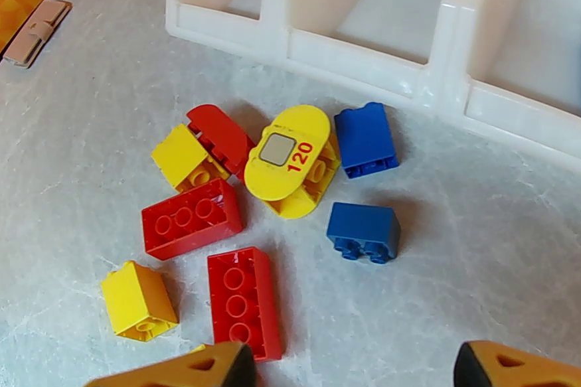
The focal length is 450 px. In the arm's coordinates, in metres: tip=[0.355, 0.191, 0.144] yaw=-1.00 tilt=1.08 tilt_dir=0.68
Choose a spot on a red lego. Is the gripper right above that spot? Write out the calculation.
Red lego: pixel (240, 274)
Where the gripper would land: (402, 371)
Offset right in the picture ≈ -0.087 m
Offset up in the picture ≈ 0.055 m
Picture right, in the arm's axes = (cos(yaw), sin(yaw)) = (cos(-1.00), sin(-1.00)) = (0.540, -0.841)
Picture up, in the arm's axes = (-sin(yaw), cos(yaw)) = (0.841, 0.540)
Move = offset right · picture right + offset up · picture up = -0.087 · (0.540, -0.841) + 0.055 · (0.841, 0.540) = (-0.001, 0.103) m
New position = tip + move = (0.355, 0.191) + (-0.001, 0.103) = (0.354, 0.294) m
Length of the move = √((-0.001)² + 0.103²) = 0.103 m
Lined up (within 0.02 m)? 0.103 ≥ 0.02, so no
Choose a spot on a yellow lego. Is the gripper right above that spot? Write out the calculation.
Yellow lego: pixel (140, 307)
Where the gripper would land: (402, 371)
Offset right in the picture ≈ -0.147 m
Offset up in the picture ≈ 0.029 m
Picture right, in the arm's axes = (cos(yaw), sin(yaw)) = (cos(-1.00), sin(-1.00)) = (0.540, -0.841)
Picture up, in the arm's axes = (-sin(yaw), cos(yaw)) = (0.841, 0.540)
Move = offset right · picture right + offset up · picture up = -0.147 · (0.540, -0.841) + 0.029 · (0.841, 0.540) = (-0.055, 0.139) m
New position = tip + move = (0.355, 0.191) + (-0.055, 0.139) = (0.300, 0.330) m
Length of the move = √((-0.055)² + 0.139²) = 0.149 m
Lined up (within 0.02 m)? 0.149 ≥ 0.02, so no
